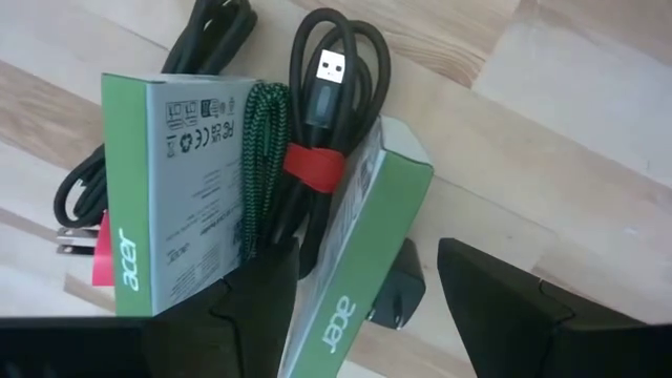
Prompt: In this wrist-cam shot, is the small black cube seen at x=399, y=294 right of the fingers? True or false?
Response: true

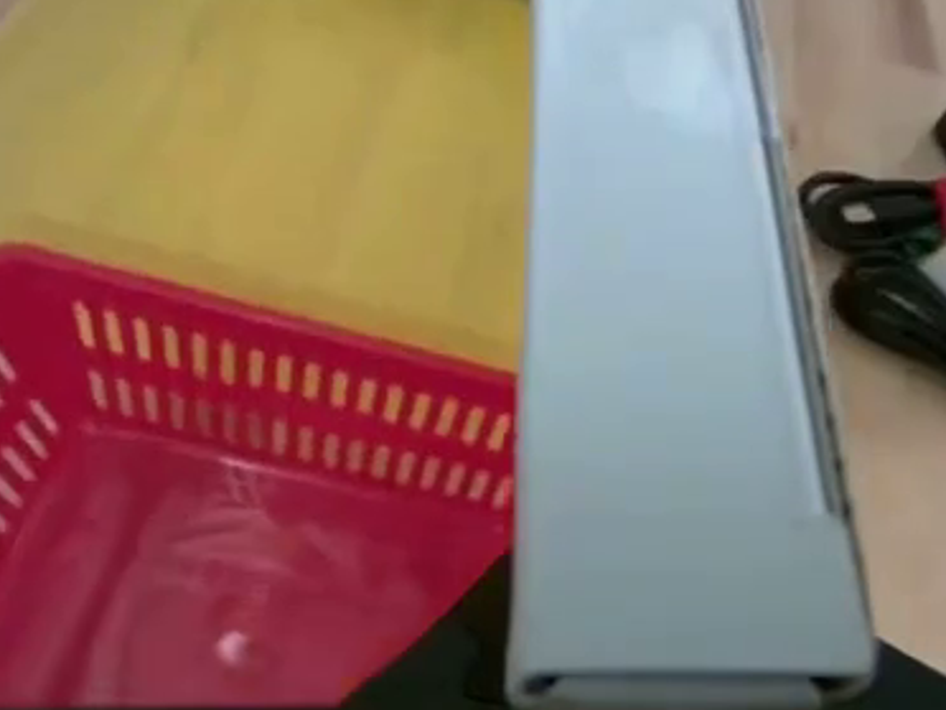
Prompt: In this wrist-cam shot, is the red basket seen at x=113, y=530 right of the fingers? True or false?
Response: false

